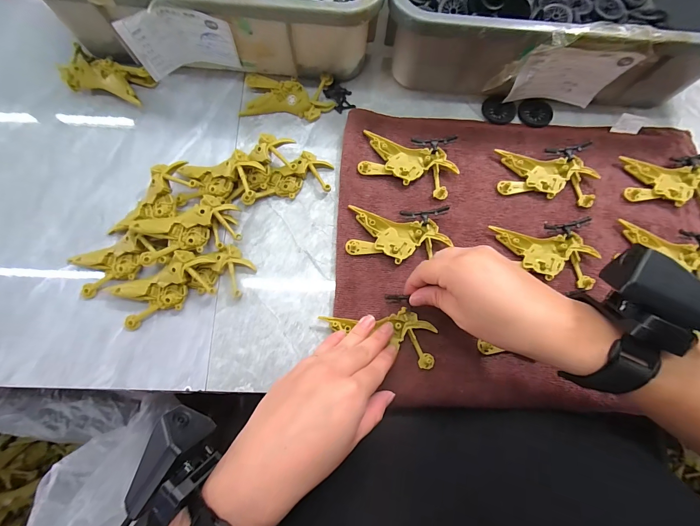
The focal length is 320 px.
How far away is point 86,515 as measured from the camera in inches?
13.79

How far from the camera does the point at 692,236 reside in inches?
12.85

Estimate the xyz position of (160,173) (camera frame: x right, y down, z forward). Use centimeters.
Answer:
(-18.6, -8.8, 31.9)

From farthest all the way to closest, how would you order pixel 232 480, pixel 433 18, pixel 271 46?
pixel 271 46, pixel 433 18, pixel 232 480

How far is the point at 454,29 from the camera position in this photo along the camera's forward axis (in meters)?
0.29

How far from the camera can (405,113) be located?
0.37m

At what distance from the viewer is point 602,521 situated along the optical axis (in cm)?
17.5

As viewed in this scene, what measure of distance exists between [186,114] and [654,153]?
52.8 cm

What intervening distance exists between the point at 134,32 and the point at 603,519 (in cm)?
51.0

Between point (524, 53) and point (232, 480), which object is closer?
point (232, 480)

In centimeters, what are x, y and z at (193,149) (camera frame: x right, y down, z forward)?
(-17.4, -12.6, 36.1)

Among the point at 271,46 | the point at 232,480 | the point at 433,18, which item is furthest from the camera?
the point at 271,46

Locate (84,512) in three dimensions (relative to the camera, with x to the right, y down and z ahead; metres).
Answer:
(-0.286, 0.268, 0.348)

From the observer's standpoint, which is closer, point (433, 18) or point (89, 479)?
point (433, 18)

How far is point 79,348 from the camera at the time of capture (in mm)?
309

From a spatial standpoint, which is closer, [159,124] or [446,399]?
[446,399]

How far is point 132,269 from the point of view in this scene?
0.31 m

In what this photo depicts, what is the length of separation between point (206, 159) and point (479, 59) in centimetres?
30.9

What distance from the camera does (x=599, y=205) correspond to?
1.137ft

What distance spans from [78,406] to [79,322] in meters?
0.14

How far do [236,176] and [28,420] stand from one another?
0.38 meters

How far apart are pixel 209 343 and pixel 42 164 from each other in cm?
27.2

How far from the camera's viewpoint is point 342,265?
321 mm
